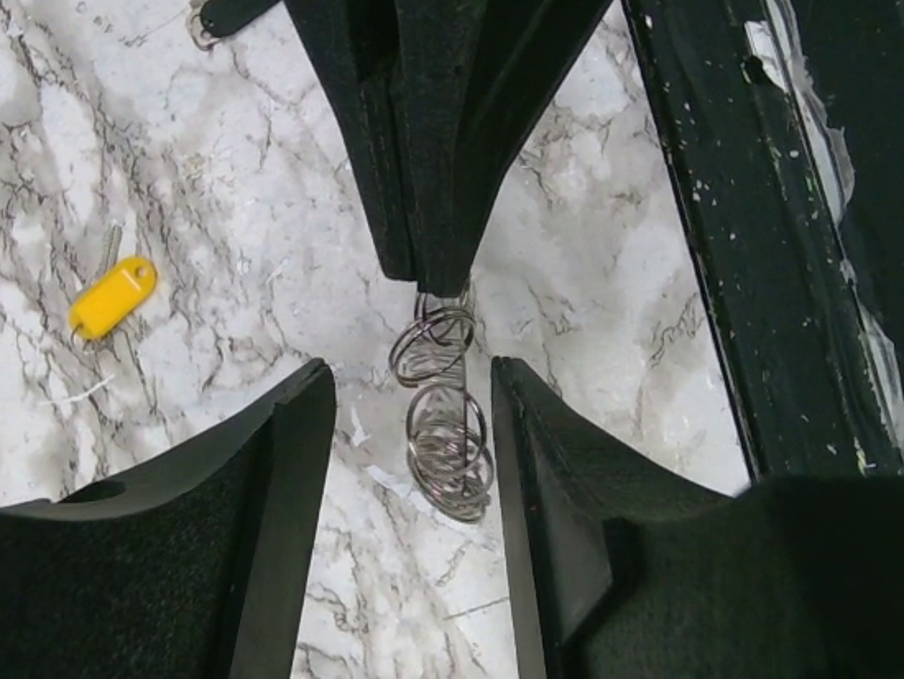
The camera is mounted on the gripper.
how far ahead of the gripper tips is the small yellow key at [117, 293] along its axis Answer: The fingertips would come level with the small yellow key at [117, 293] after a forward move of 120 mm.
What is the forward (approach-axis) distance from the jaw tips to the marble at [73, 115]? Answer: Measured along the approach axis, the fingertips are short of the marble at [73, 115] by 200 mm.
Does reaching the marble at [73, 115] mean moving the hand left or right? Answer: Aligning the TCP with the marble at [73, 115] requires a shift to the left.
Tell me whether the small yellow key at [117, 293] sits left of the fingers. (yes/no) Answer: Yes.
